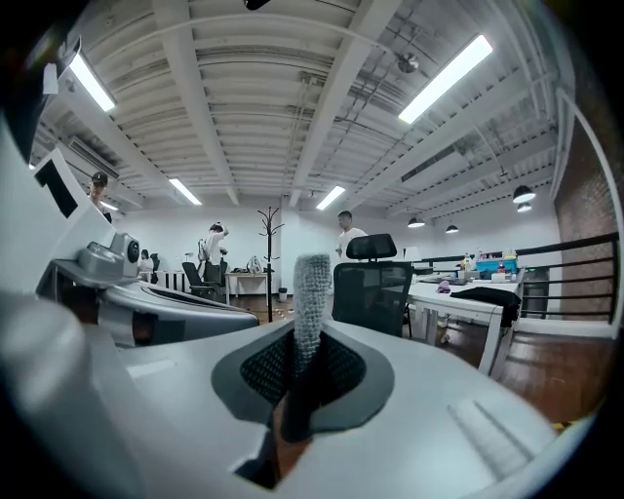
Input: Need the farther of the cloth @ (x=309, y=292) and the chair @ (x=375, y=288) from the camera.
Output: The chair
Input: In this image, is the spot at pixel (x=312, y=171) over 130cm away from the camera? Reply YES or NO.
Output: YES
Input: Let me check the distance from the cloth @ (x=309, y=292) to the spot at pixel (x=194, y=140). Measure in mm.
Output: 3133mm
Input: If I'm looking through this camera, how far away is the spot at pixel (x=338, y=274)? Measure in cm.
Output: 103.9cm
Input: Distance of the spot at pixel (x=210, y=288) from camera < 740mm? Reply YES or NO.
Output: NO
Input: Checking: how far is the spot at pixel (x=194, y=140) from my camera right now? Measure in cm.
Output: 177.2cm
